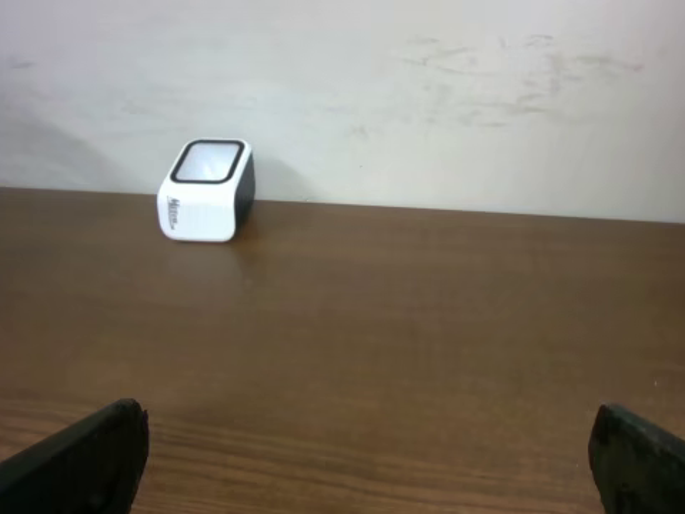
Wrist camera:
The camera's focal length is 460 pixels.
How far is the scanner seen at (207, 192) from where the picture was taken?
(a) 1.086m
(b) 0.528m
b

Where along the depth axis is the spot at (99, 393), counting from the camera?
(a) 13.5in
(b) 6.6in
a

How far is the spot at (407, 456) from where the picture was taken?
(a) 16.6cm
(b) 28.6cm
b

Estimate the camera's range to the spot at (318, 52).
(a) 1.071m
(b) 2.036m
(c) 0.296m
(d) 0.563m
d

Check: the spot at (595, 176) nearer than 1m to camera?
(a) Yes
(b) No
a

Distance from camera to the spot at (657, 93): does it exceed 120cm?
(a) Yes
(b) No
b

